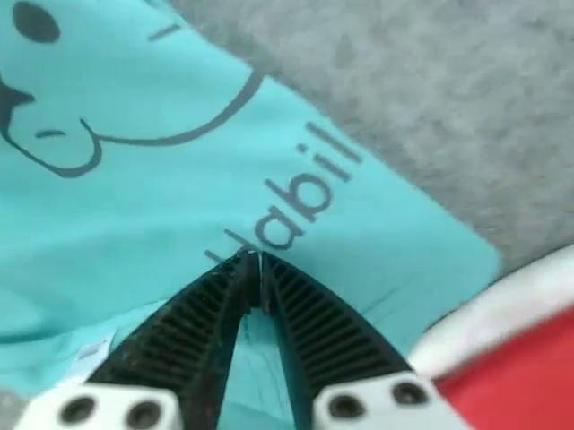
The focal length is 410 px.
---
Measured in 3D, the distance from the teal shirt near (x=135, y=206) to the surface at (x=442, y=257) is 11 cm.
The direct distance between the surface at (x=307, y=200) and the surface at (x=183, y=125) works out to 5 cm.
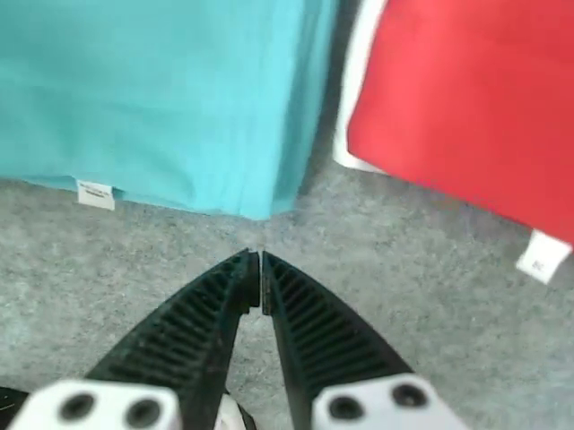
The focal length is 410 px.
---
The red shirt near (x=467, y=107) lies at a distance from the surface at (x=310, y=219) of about 8 cm.
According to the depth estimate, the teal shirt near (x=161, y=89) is 15 cm from the camera.
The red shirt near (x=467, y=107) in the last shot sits 12 cm from the camera.
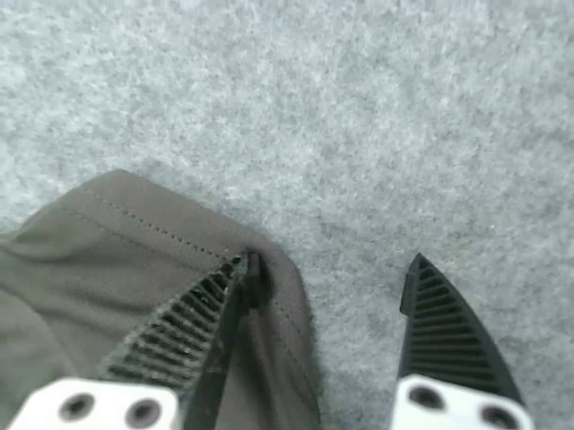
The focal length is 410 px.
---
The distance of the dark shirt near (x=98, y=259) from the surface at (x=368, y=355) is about 9 cm.
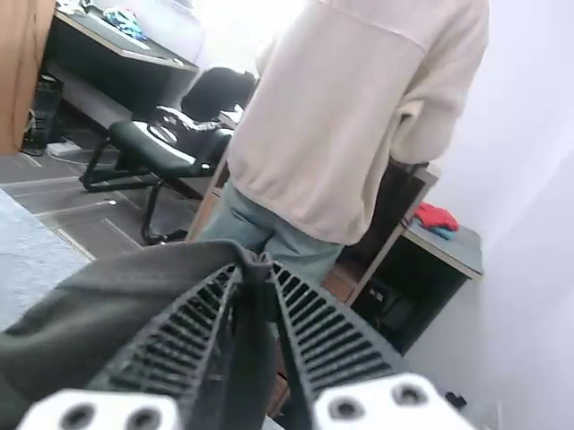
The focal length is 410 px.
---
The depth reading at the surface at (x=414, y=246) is 157 cm.
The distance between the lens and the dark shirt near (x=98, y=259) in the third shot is 12 cm.
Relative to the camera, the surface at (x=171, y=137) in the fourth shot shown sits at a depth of 204 cm.
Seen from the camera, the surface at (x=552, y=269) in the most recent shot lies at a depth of 143 cm.
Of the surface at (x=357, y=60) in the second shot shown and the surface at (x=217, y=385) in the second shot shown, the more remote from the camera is the surface at (x=357, y=60) in the second shot shown.
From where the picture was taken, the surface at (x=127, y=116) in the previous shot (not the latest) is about 12 cm away.
